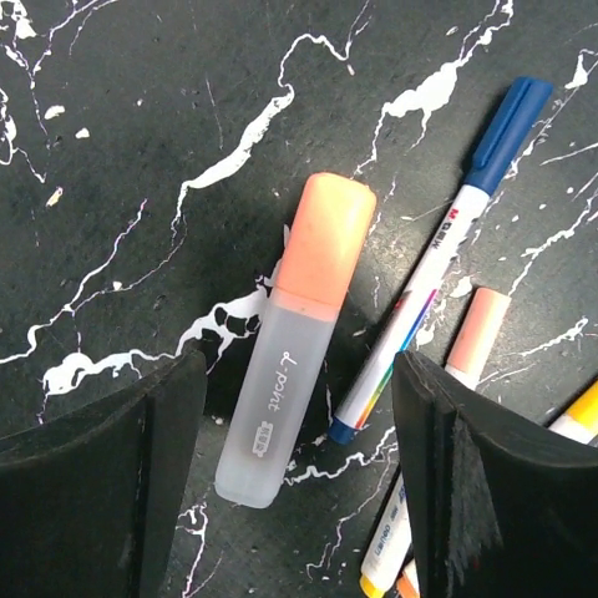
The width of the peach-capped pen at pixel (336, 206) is 0.022 m.
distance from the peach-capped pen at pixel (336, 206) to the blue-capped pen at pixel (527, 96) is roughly 0.072 m
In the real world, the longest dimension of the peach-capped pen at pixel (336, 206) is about 0.116 m.
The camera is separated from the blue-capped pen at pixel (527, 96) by 0.157 m.
